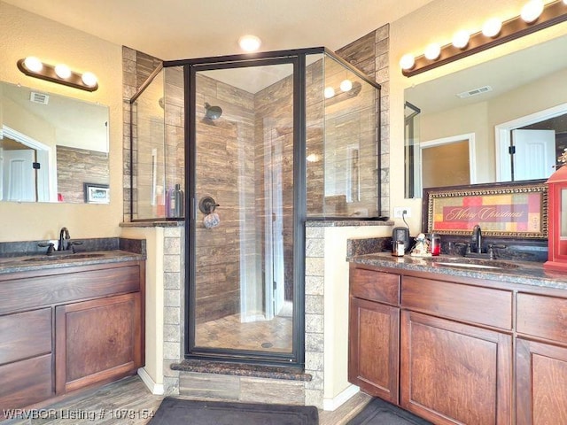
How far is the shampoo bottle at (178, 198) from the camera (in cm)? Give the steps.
Endpoints: (177, 183), (178, 217)
Real size ≈ 24.5 cm
Size in pixels = sqrt((178 - 177)^2 + (217 - 183)^2) = 34 px
Focal length ≈ 290 px
Distance = focal length * real size / size in pixels = 290 * 24.5 / 34 = 209.0 cm
